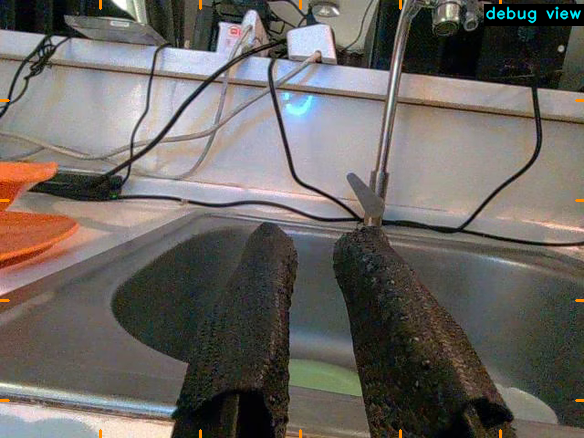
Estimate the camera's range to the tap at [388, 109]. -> Maybe 50.6 centimetres.
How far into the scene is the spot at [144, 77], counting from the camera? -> The camera is 56.8 centimetres from the spot at [144, 77].
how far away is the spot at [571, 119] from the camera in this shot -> That's 55.0 centimetres.
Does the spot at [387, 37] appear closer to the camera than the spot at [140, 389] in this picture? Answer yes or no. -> No
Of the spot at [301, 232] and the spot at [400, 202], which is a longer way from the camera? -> Looks like the spot at [400, 202].
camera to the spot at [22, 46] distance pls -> Approximately 56.2 centimetres.
